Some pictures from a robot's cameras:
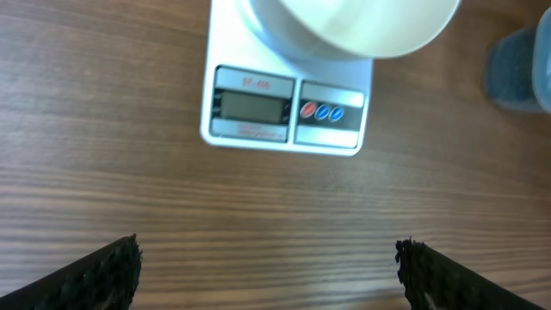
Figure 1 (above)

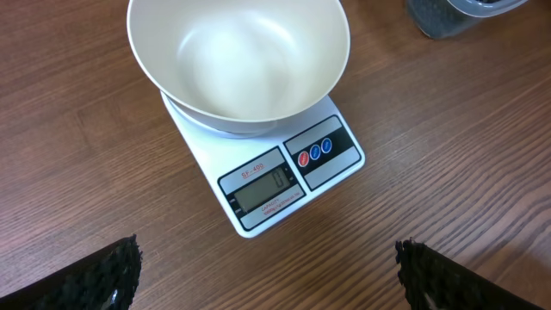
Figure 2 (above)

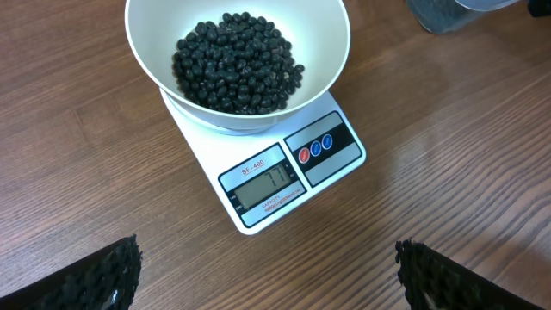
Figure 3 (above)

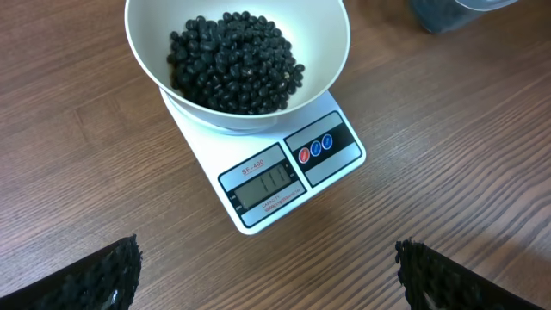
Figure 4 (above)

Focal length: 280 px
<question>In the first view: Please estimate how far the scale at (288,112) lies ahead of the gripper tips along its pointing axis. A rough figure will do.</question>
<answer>~6 in</answer>
